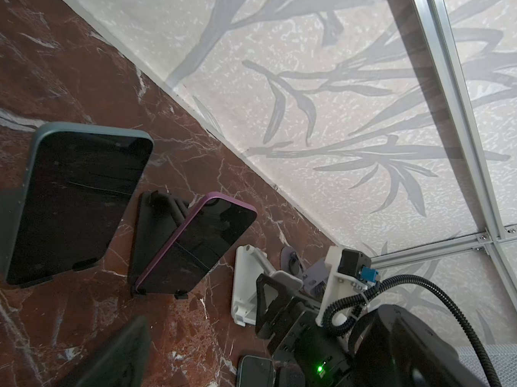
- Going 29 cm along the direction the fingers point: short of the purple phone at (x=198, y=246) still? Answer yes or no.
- no
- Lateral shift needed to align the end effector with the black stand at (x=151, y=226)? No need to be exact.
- left: 15 cm
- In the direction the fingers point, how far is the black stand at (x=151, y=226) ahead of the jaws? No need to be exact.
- around 22 cm
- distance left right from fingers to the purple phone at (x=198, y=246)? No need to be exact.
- left: 7 cm
